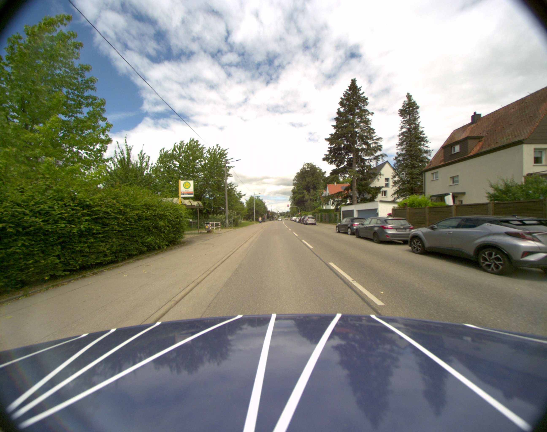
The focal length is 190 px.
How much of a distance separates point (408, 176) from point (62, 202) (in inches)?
1343

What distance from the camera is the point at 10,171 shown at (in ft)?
13.7

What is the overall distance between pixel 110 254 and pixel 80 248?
85 centimetres

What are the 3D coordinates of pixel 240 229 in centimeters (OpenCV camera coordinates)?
(-430, 141, 2421)

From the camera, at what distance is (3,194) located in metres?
4.05

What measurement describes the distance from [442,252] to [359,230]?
663 cm

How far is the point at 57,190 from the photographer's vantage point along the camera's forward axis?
4.99 meters

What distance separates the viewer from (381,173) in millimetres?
32470

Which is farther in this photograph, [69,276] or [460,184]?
[460,184]

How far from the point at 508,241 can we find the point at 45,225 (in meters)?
10.8

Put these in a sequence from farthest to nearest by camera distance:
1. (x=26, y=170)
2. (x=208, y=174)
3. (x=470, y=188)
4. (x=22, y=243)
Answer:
(x=208, y=174) → (x=470, y=188) → (x=26, y=170) → (x=22, y=243)

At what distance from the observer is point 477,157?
56.9 ft

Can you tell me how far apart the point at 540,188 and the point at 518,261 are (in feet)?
34.9

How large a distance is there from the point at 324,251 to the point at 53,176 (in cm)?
957

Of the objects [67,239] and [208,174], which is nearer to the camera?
[67,239]

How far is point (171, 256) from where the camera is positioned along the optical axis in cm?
802

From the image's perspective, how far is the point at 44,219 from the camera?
431 cm

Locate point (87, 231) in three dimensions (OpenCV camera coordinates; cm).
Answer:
(-497, 34, 510)

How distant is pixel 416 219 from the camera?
13.8 metres

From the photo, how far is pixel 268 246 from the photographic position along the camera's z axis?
35.1 feet

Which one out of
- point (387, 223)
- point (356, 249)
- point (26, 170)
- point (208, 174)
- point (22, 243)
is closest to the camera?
point (22, 243)

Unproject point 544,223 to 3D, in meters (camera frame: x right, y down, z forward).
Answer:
(9.99, 0.19, 7.12)

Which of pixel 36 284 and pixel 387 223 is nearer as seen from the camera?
pixel 36 284
